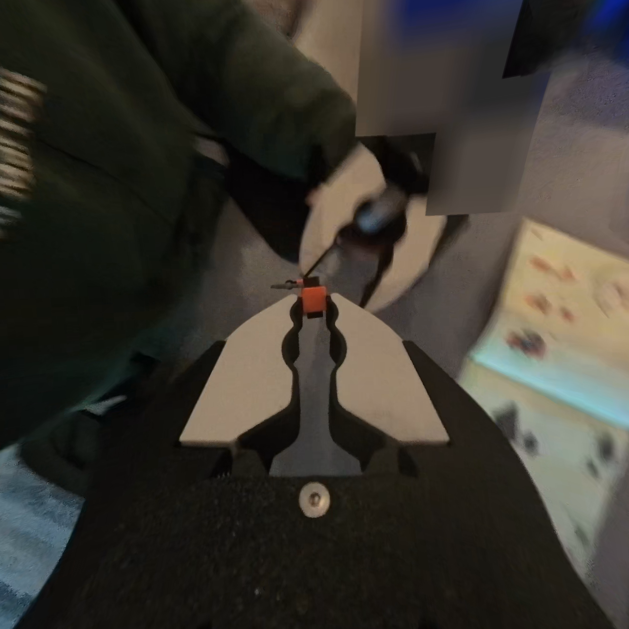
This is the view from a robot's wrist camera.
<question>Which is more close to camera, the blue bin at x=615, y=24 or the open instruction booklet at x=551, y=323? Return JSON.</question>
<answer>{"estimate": "open instruction booklet"}</answer>
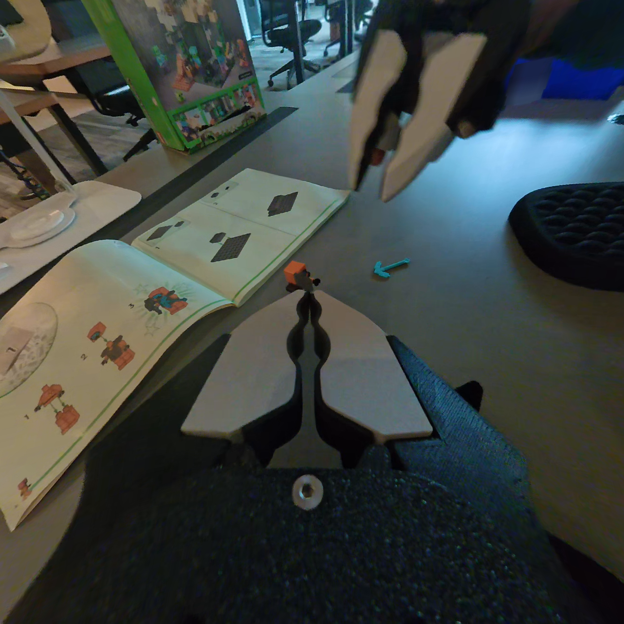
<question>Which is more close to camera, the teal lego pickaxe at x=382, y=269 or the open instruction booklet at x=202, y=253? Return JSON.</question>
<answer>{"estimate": "teal lego pickaxe"}</answer>
